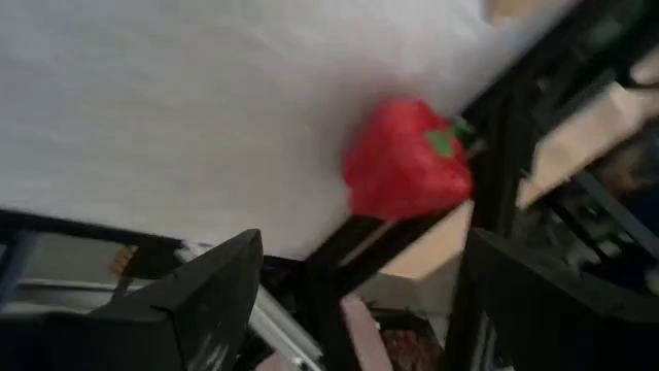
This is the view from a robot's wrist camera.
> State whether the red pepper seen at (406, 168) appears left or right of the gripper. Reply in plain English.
Relative to the gripper, the red pepper seen at (406, 168) is on the right.
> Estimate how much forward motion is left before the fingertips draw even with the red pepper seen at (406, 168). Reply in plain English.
Counting only the direction the gripper points, the red pepper seen at (406, 168) is ahead of the jaw tips by 8.2cm.
